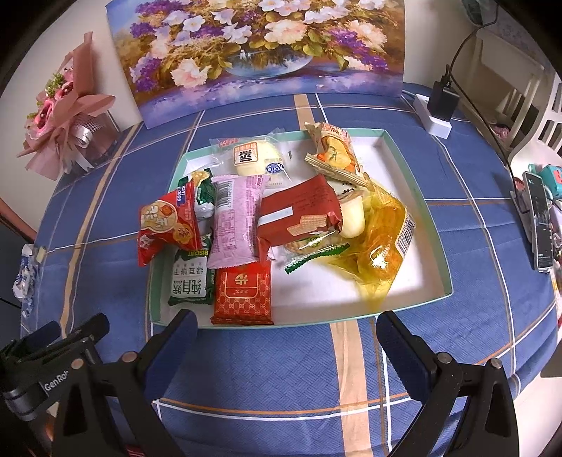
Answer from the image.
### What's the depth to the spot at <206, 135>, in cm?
Roughly 32.6 cm from the viewpoint.

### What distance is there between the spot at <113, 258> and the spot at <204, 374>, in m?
~0.215 m

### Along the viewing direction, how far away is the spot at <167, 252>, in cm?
Around 22.1 cm.

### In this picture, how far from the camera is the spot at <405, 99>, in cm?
33.7 cm.

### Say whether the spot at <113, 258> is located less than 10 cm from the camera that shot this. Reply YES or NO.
NO.

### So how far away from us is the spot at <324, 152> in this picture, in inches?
7.9 in or so.

